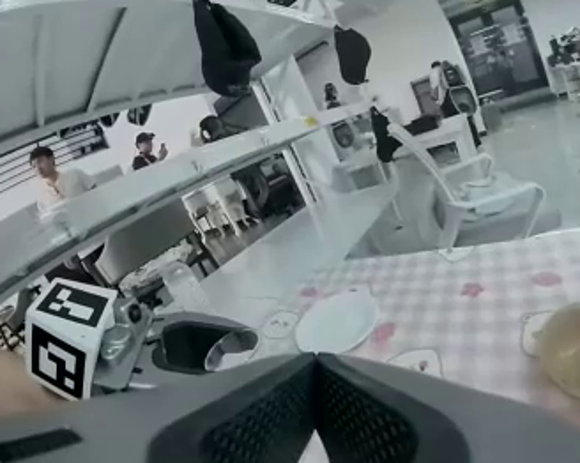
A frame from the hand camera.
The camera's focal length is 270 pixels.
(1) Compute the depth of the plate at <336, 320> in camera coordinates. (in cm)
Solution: 46 cm
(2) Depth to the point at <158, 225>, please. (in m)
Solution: 1.11 m
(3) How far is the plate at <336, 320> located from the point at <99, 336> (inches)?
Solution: 14 in
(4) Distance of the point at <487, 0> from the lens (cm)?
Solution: 300 cm
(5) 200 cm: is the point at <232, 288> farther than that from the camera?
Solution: No
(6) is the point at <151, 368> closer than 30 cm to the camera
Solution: Yes
